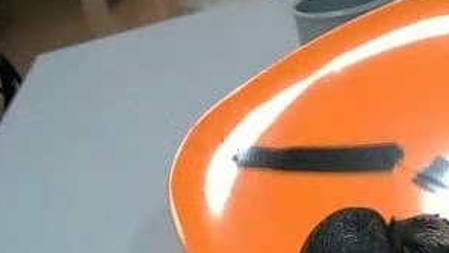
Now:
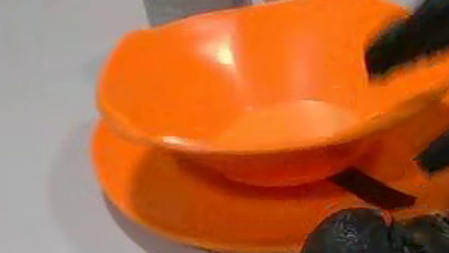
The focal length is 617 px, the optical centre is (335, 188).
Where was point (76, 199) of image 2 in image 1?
hidden
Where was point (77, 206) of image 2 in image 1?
hidden
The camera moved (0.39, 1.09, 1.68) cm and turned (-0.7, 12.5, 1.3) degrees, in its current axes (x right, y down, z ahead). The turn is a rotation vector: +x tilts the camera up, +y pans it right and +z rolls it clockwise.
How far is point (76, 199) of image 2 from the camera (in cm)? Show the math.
Match in image 1: hidden, so can't triangulate
Estimated depth: about 33.6 cm
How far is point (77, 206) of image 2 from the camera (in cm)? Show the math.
Match in image 1: hidden, so can't triangulate
Estimated depth: about 33.0 cm
